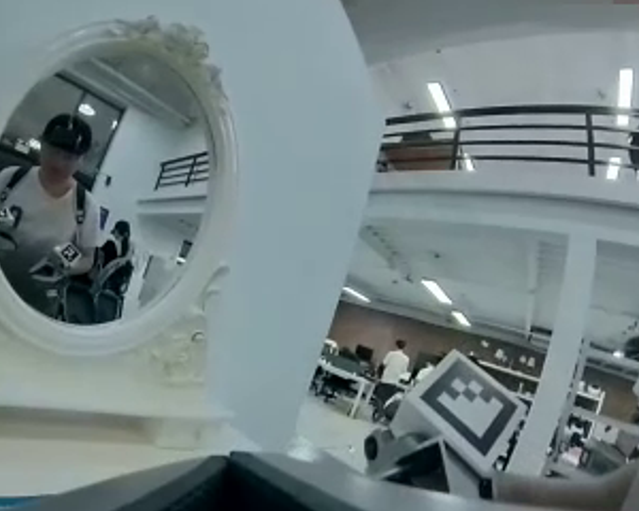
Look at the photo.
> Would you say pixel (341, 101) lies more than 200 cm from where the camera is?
No.
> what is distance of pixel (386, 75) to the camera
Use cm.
490.2 cm.
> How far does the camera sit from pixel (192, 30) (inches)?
22.8 in.
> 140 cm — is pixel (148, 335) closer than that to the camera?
Yes.
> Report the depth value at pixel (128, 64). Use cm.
52.6 cm.
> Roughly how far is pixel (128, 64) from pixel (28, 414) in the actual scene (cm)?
71.0 cm.
